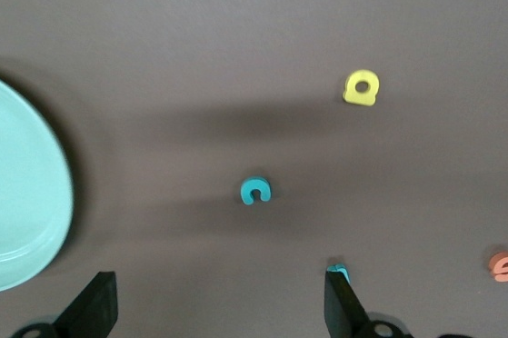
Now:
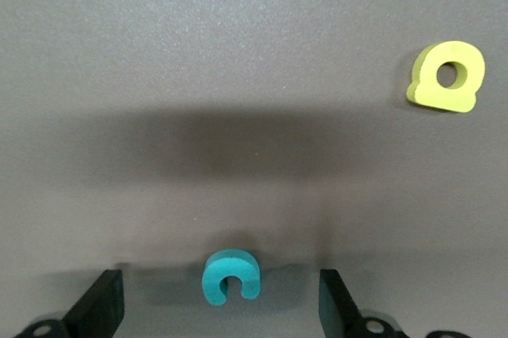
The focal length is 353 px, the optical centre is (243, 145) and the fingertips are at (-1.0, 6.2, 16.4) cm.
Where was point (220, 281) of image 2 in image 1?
[250, 192]
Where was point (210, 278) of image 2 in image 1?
[244, 191]
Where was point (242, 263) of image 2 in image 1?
[260, 182]
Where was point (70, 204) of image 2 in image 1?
[173, 154]
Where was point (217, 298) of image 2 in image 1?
[248, 200]
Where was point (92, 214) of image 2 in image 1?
[184, 159]
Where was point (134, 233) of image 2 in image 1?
[205, 169]
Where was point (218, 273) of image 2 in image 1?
[248, 188]
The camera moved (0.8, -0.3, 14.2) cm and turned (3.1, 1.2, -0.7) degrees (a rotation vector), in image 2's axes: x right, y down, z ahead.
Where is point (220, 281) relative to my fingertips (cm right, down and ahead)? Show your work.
In image 1: (250, 192)
Lens distortion: small
With the camera's turn undone = (250, 192) rotated by (-3.1, -1.2, 0.7) degrees = (242, 212)
Disparity in y = 212 - 281 = -69 px
Pixels from centre = 212 - 145 = 67 px
Depth = (focal length * move down - pixels from centre * move ahead) / disparity = (353 * (-0.3) - 67 * 14.2) / (-69) = (-105.9 - 951.4) / (-69) = -1057.3 / (-69) = 15.3 cm
Right of the camera = (x - centre x) * depth / focal length = (220 - 243) * 15.3 / 353 = -1.0 cm
Down from the camera = (y - centre y) * depth / focal length = (281 - 145) * 15.3 / 353 = 5.9 cm
From the fingertips = (right, down, depth) - fingertips = (-1.0, 5.9, 15.3) - (-1.0, 6.2, 16.4) = (0.0, -0.3, -1.1) cm
Between the fingers? yes
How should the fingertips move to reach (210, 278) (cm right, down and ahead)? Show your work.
In image 1: (244, 191)
Lens distortion: small
With the camera's turn undone = (244, 191) rotated by (-3.1, -1.2, 0.7) degrees = (236, 211)
Disparity in y = 211 - 278 = -67 px
Pixels from centre = 211 - 145 = 66 px
Depth = (focal length * move down - pixels from centre * move ahead) / disparity = (353 * (-0.3) - 66 * 14.2) / (-67) = (-105.9 - 937.2) / (-67) = -1043.1 / (-67) = 15.6 cm
Right of the camera = (x - centre x) * depth / focal length = (210 - 243) * 15.6 / 353 = -1.5 cm
Down from the camera = (y - centre y) * depth / focal length = (278 - 145) * 15.6 / 353 = 5.9 cm
From the fingertips = (right, down, depth) - fingertips = (-1.5, 5.9, 15.6) - (-1.0, 6.2, 16.4) = (-0.5, -0.3, -0.8) cm
Between the fingers? yes
